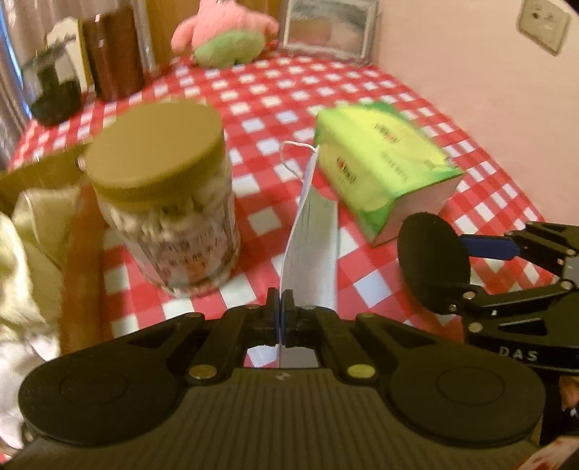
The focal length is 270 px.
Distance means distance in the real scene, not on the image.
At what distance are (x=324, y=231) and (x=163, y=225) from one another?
5.73 inches

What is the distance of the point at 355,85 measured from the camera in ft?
1.520

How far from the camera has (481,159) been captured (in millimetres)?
361

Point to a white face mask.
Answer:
(311, 231)

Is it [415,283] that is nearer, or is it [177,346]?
[177,346]

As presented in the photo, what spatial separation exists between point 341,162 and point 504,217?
0.269 metres

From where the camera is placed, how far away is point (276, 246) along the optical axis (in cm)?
25.2

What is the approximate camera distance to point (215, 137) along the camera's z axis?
14.1 cm

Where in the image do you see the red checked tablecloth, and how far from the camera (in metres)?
(261, 221), 0.268 metres

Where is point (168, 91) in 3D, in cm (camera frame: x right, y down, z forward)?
(-21.5, -25.9, 43.2)

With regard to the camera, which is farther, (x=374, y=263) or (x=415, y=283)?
(x=374, y=263)

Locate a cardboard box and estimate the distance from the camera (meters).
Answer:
[72, 253], 0.174 meters

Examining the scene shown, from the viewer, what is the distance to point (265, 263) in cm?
24.2

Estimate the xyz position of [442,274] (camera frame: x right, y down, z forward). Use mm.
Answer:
(110, 32, 160)

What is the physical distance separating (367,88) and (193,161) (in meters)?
0.461

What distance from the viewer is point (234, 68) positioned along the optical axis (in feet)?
1.591

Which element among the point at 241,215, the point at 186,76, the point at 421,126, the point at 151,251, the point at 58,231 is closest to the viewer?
the point at 151,251

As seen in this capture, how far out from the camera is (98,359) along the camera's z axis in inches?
2.11

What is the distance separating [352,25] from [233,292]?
60.1 cm

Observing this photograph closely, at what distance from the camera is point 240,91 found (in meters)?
0.426
